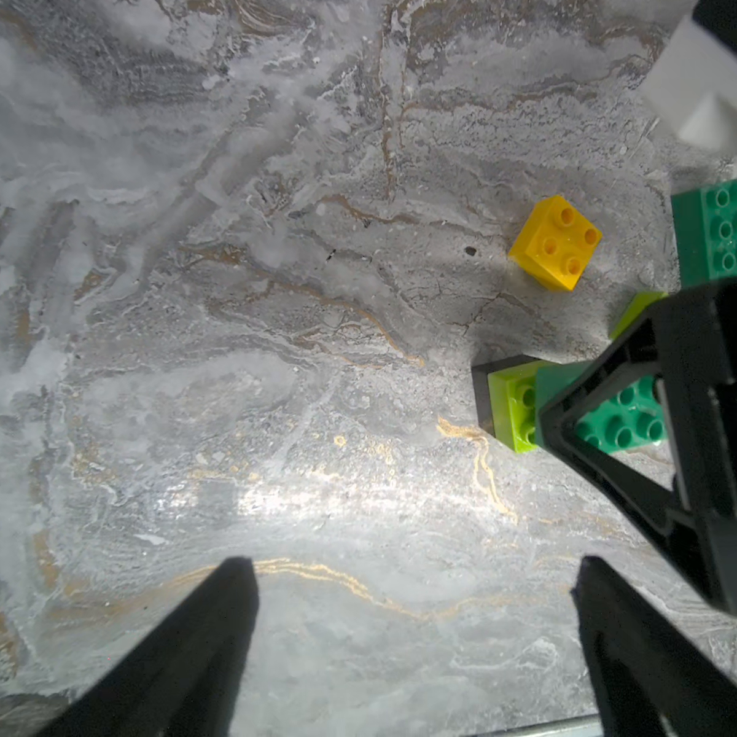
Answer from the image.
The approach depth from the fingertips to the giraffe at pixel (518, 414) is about 8.8 centimeters.
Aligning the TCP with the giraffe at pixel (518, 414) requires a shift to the right.
